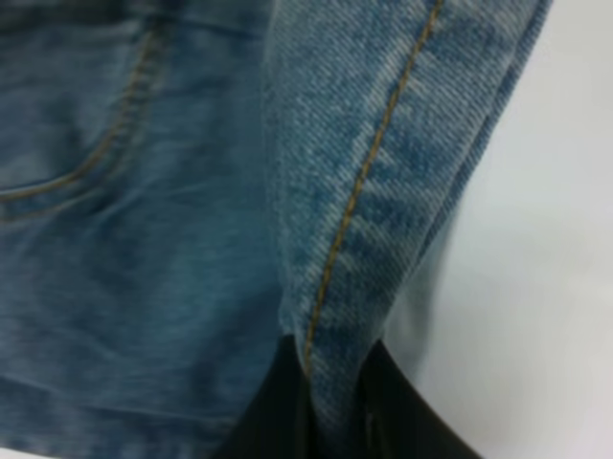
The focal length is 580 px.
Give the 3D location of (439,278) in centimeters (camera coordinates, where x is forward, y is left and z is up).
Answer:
(30.1, -6.7, -2.4)

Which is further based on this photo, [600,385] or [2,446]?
[600,385]

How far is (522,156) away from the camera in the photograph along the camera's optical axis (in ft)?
1.027

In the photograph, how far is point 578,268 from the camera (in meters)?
0.334

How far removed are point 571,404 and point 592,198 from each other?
120 millimetres

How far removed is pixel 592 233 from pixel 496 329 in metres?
0.081

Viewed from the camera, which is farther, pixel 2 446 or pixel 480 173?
pixel 480 173

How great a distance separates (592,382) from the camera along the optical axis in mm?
346

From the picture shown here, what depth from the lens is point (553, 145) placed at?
32.0 cm

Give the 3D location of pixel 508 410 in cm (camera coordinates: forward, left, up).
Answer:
(32.5, -11.0, -9.9)

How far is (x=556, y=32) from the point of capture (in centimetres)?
31.4

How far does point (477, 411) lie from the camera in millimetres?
318

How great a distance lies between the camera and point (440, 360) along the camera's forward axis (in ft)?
1.002

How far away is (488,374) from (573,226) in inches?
3.78

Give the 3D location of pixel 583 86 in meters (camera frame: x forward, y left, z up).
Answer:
(0.324, -0.151, 0.080)

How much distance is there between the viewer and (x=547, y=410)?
13.20 inches

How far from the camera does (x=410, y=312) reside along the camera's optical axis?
296 mm

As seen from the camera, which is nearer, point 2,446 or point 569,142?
point 2,446

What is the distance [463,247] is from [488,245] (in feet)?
0.053

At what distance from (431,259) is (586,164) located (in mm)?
111

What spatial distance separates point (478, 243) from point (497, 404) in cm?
9.1
